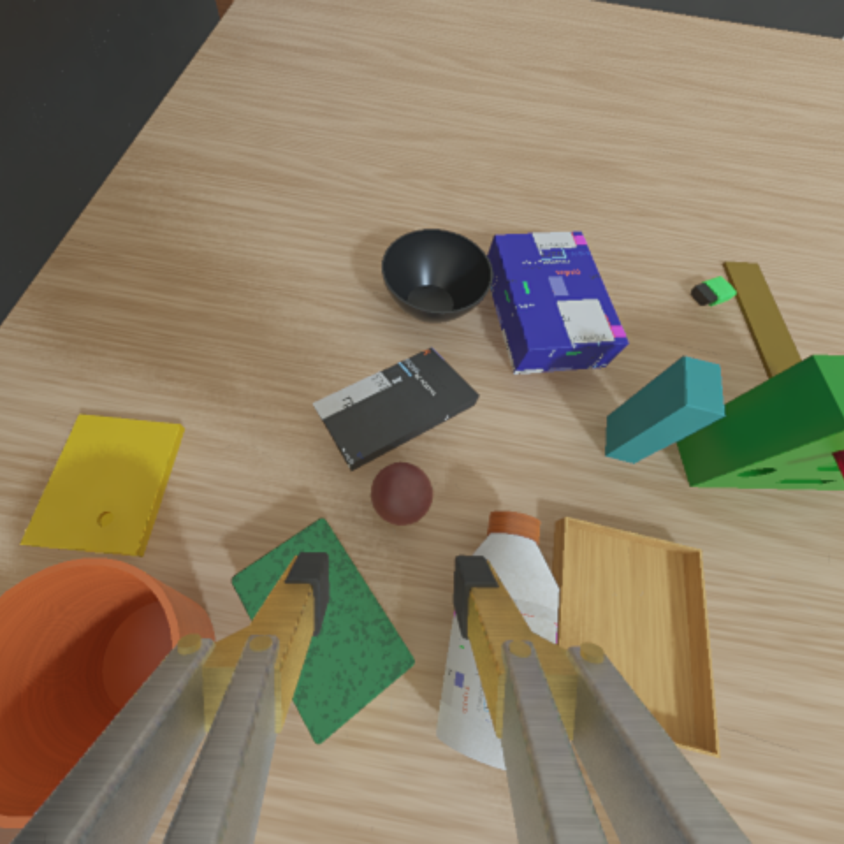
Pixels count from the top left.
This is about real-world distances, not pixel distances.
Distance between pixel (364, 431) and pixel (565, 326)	0.168 m
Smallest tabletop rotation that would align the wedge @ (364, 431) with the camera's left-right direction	32 degrees
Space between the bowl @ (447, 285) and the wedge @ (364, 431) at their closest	0.019 m
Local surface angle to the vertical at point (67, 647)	10 degrees
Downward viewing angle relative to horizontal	65 degrees
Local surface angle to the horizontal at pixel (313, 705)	0 degrees
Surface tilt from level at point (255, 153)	0 degrees
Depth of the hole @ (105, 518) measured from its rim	0.004 m
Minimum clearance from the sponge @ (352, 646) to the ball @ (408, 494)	0.028 m
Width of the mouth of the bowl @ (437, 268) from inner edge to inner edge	0.083 m
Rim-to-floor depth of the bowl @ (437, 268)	0.038 m
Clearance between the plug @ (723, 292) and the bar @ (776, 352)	0.011 m
